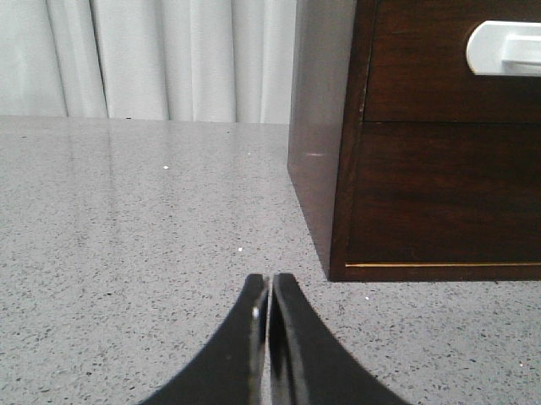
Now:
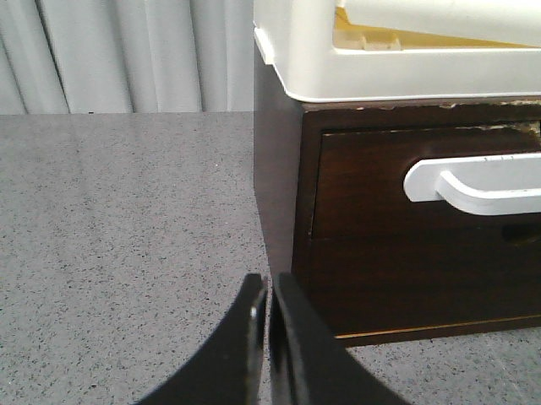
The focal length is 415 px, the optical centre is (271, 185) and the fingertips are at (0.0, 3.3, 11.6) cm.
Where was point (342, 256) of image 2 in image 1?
[396, 147]
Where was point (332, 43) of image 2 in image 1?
out of view
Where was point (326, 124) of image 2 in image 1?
out of view
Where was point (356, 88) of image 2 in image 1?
out of view
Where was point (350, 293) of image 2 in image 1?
[403, 201]
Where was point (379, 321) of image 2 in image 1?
[437, 249]
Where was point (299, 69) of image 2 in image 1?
out of view
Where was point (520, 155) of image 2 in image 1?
out of view
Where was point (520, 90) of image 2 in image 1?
out of view
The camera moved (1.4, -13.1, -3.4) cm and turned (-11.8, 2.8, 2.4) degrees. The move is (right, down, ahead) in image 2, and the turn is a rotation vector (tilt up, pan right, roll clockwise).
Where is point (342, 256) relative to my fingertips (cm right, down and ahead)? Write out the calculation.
Match in image 1: (396, 147)
Lens distortion: small
Corrected for the turn = (396, 147) rotated by (11.8, -2.8, -2.4) degrees = (375, 54)
Shift in y = 54 − 256 = -202 px
Pixels from centre = 54 − 185 = -131 px
Depth = (focal length × move down − pixels from centre × move ahead) / shift = (415 × (-13.1) − (-131) × (-3.4)) / (-202) = (-5436.5 − 445.4) / (-202) = -5881.9 / (-202) = 29.1 cm
Right of the camera = (x − centre x) × depth / focal length = (342 − 271) × 29.1 / 415 = 5.0 cm
Down from the camera = (y − centre y) × depth / focal length = (256 − 185) × 29.1 / 415 = 5.0 cm
Offset = (right, down, depth) − fingertips = (5.0, 5.0, 29.1) − (0.0, 3.3, 11.6) = (5.0, 1.7, 17.5) cm
Is that point where the fingertips would close? no
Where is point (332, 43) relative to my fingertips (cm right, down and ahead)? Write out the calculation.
Match in image 1: out of view, so can't triangulate
Depth ≈ 21.7 cm
Right of the camera = (x − centre x) × depth / focal length = (332 − 271) × 21.7 / 415 = 3.2 cm
Down from the camera = (y − centre y) × depth / focal length = (43 − 185) × 21.7 / 415 = -7.4 cm
Offset = (right, down, depth) − fingertips = (3.2, -7.4, 21.7) − (0.0, 3.3, 11.6) = (3.2, -10.7, 10.1) cm
Is that point where the fingertips would close? no
